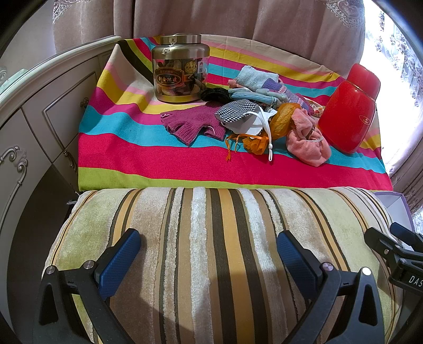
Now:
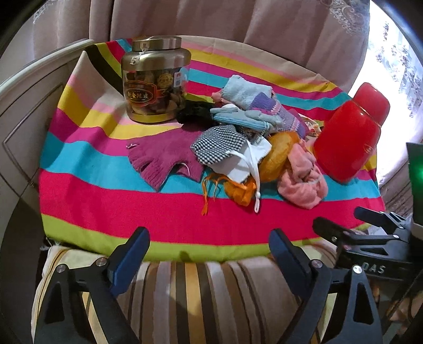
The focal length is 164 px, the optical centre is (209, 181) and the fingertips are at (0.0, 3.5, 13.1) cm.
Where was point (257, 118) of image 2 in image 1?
[266, 94]
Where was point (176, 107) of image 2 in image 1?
[199, 91]
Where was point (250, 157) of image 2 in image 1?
[262, 117]
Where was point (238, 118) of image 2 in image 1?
[251, 94]
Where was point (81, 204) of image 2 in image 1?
[121, 156]
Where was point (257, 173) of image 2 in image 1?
[269, 128]
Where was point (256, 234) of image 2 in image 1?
[271, 178]
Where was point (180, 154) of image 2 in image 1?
[206, 121]
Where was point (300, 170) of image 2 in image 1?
[302, 125]
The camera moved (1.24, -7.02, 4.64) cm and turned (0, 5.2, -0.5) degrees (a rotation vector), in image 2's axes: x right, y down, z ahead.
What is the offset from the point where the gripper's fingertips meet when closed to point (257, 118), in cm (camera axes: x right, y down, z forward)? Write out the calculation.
In image 1: (266, 94)
Lens distortion: too large to triangulate
Depth by eye ≈ 23.0 cm
Right of the camera ≈ 7.4 cm
Down from the camera ≈ -9.6 cm
From the fingertips = (right, down, depth) - fingertips = (7.4, -9.6, 23.0) - (0.0, 3.5, 13.1) = (7.4, -13.1, 9.9) cm
Would closing now pinch that exact spot? no
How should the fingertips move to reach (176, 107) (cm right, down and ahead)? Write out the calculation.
In image 1: (199, 91)
Lens distortion: too large to triangulate
Depth by eye ≈ 29.8 cm
Right of the camera ≈ -6.5 cm
Down from the camera ≈ -14.7 cm
From the fingertips = (right, down, depth) - fingertips = (-6.5, -14.7, 29.8) - (0.0, 3.5, 13.1) = (-6.5, -18.2, 16.7) cm
Would closing now pinch that exact spot? no
